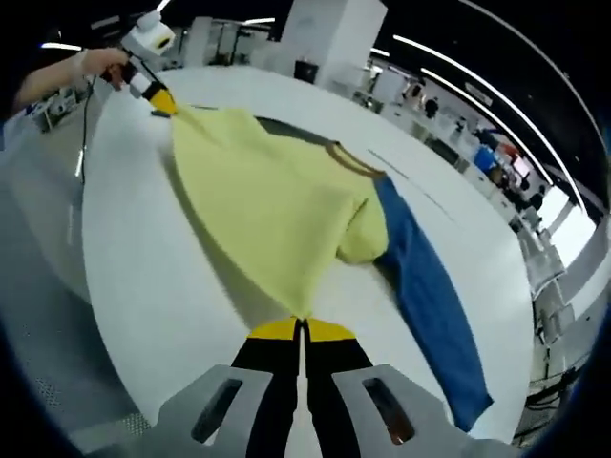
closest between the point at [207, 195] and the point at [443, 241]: the point at [207, 195]
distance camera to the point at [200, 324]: 12.9 centimeters
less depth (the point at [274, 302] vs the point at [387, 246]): the point at [274, 302]
